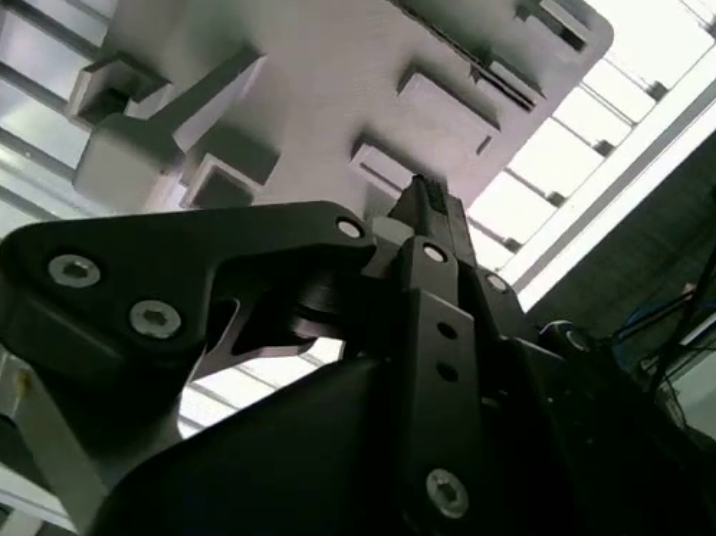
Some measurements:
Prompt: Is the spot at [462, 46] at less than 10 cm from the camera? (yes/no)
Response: no

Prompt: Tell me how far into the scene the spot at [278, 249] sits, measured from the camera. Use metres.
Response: roughly 0.099 m

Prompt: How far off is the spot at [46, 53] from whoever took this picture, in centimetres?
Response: roughly 31.6 cm

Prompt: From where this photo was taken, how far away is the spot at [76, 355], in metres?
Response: roughly 0.071 m

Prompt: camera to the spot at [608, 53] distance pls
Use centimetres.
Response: roughly 28.4 cm

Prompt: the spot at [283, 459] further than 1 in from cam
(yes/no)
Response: yes

